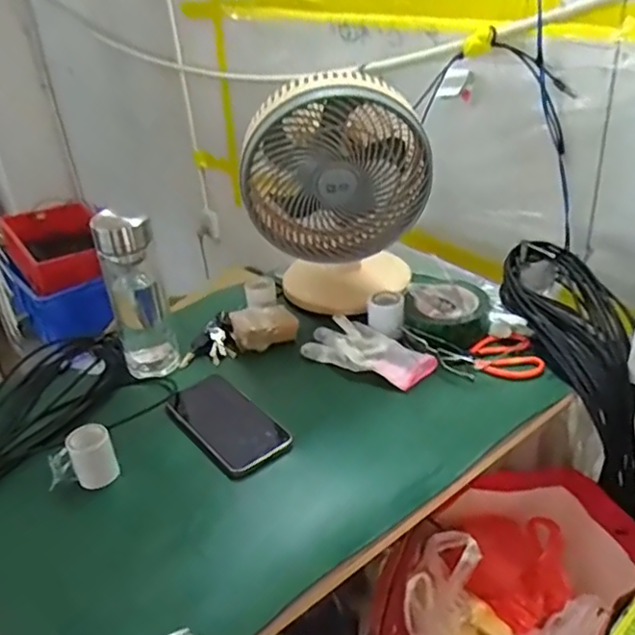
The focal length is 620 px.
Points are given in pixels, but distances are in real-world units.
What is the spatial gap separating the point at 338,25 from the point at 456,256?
0.498 metres

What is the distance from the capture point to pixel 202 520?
579 mm

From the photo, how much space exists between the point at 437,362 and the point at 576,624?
322 millimetres

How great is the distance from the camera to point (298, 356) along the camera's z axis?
788 mm

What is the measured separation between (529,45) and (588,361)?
47.4 centimetres

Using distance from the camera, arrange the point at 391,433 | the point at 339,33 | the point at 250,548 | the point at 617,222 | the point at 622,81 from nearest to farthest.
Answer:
the point at 250,548, the point at 391,433, the point at 622,81, the point at 617,222, the point at 339,33

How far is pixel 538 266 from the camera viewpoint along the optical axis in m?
0.845

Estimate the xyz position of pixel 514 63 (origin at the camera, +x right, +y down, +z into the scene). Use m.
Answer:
(0.310, -0.399, 0.971)

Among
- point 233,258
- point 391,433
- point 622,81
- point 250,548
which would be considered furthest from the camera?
point 233,258

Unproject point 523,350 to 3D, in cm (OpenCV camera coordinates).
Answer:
(24.6, 4.0, 73.7)

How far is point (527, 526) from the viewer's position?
0.783 metres

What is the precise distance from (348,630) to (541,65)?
2.768 feet

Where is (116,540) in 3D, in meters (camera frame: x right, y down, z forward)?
(-0.193, 0.215, 0.595)

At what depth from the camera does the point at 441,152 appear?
42.08 inches

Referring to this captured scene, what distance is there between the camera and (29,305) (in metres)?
2.270

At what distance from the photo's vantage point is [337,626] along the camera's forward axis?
0.878m

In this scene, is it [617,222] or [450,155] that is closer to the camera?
[617,222]

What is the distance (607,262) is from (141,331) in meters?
0.706

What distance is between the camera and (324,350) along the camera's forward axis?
2.538ft

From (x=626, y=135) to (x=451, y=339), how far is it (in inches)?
16.15

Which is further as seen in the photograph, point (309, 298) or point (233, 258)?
point (233, 258)

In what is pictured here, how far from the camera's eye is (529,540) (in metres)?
0.778

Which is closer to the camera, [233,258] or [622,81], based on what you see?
[622,81]
